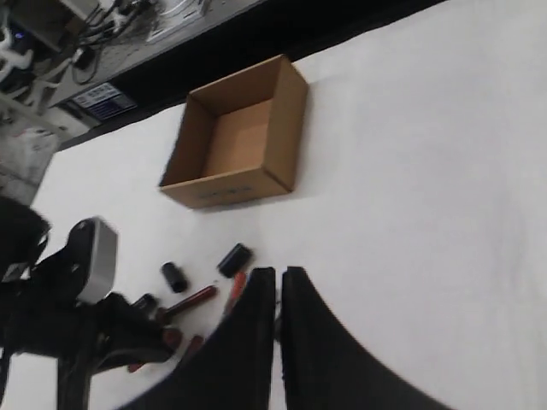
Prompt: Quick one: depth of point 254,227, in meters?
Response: Its depth is about 0.426 meters.

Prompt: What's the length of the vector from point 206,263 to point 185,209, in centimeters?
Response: Somewhere around 9.6 centimeters.

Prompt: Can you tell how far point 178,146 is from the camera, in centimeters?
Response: Its depth is about 50.8 centimeters.

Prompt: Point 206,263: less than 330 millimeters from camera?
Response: No

